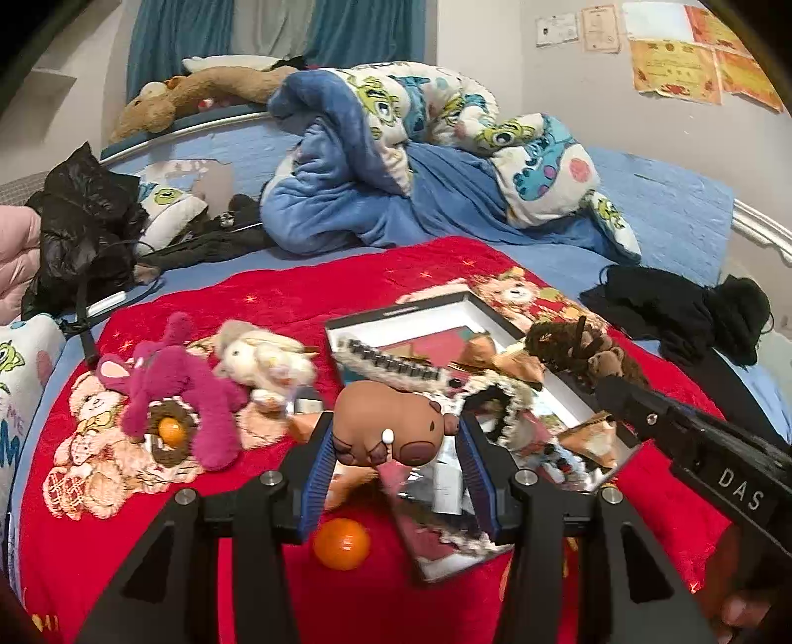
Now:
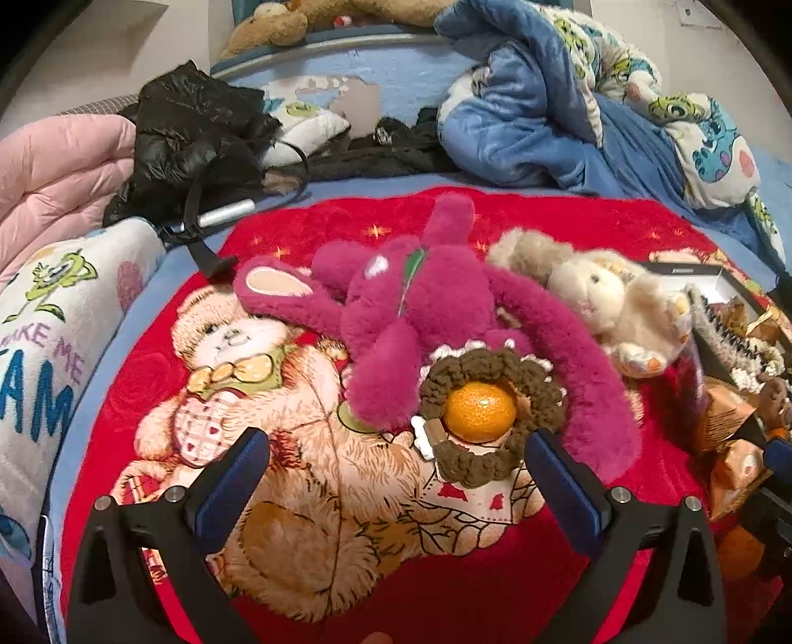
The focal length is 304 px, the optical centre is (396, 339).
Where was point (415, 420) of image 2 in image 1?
[146, 435]
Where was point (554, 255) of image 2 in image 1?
[232, 339]
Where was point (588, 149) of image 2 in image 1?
[394, 202]
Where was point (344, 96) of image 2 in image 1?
[203, 177]
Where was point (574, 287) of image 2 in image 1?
[226, 360]
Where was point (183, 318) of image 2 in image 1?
[74, 392]
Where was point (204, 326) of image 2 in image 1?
[84, 397]
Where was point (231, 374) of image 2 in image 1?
[94, 422]
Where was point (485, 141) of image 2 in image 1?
[288, 219]
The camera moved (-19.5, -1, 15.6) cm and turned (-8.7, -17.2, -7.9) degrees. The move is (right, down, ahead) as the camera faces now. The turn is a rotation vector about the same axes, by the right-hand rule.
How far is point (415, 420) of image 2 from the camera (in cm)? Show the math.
Match in image 1: (146, 435)
Lens distortion: too large to triangulate
Depth ≈ 14.2 cm
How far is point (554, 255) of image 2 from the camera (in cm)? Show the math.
Match in image 1: (232, 339)
Lens distortion: too large to triangulate
Depth ≈ 18.8 cm
